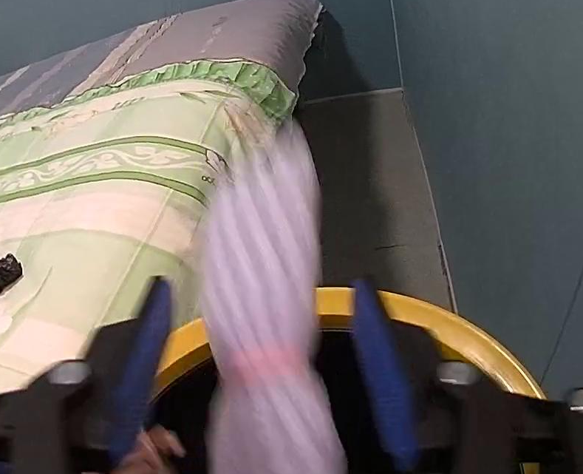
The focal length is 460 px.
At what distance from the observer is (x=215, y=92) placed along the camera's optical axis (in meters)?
0.70

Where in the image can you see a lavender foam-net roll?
[273,355]

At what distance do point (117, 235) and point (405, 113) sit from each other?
4.332 feet

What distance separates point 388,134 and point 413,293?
2.251ft

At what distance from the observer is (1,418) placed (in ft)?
0.22

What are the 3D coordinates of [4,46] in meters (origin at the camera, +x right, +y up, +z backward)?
(-1.372, 0.861, -1.709)

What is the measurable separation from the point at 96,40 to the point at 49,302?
169.4 centimetres

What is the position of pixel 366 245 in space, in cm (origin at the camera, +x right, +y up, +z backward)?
(18.1, -2.2, -110.2)

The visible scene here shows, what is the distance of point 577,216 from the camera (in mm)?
267

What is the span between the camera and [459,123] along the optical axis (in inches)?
27.16

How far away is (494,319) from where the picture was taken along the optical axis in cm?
55.8

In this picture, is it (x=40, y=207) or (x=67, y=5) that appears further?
(x=67, y=5)

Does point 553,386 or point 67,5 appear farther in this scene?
point 67,5

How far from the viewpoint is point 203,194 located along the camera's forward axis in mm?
524

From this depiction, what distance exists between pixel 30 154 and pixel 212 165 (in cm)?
37.5

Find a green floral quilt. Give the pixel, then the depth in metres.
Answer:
(88,192), 0.503 metres

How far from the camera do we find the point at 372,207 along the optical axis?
1204 mm

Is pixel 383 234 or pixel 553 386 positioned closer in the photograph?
pixel 553 386

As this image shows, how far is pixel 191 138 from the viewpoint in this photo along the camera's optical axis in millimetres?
587
